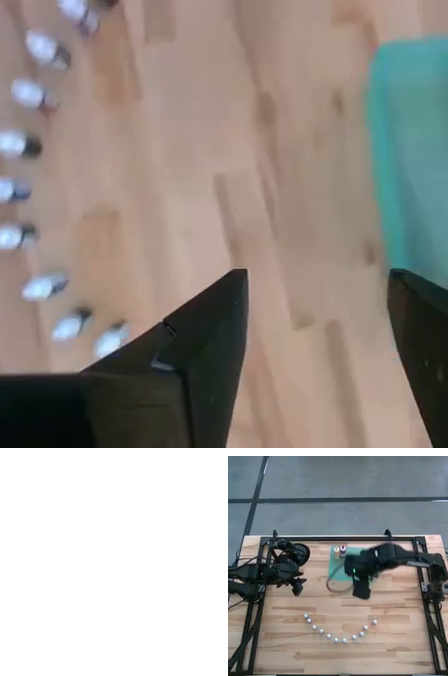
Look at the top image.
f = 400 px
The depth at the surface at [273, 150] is 36.6 cm.
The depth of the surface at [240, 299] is 9.0 cm.
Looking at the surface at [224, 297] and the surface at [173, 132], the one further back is the surface at [173, 132].
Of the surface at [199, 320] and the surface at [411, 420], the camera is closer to the surface at [199, 320].
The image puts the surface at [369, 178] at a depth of 35.7 cm.
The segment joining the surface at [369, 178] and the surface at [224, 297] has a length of 30.6 cm.
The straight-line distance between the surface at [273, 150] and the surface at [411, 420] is 28.5 cm.
